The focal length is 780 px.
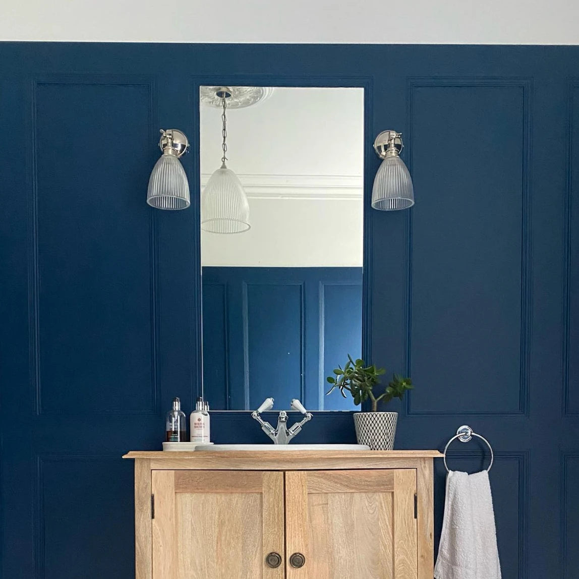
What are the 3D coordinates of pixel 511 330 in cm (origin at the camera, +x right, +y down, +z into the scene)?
(73, 14, 257)

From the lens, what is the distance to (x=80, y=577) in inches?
97.6

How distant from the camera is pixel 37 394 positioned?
99.1 inches

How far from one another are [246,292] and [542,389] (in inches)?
40.1

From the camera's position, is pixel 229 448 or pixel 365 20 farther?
pixel 365 20

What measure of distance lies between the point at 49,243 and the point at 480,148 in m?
1.47

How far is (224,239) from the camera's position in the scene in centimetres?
258

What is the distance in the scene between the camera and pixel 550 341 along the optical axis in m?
2.57

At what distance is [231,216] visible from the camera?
8.50 feet

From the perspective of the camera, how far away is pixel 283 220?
102 inches

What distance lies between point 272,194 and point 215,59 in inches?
19.5

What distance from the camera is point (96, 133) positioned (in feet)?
8.51

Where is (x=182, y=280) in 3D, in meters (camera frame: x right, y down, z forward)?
(-0.35, -0.03, 2.56)

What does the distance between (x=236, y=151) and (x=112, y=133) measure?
416 millimetres

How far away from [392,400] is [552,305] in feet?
2.03

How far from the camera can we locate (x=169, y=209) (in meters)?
2.50

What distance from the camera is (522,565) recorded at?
8.23 ft

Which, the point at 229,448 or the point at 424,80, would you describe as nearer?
the point at 229,448

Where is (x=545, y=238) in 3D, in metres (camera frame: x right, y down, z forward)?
(0.85, -0.17, 2.60)

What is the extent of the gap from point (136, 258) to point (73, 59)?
2.31ft
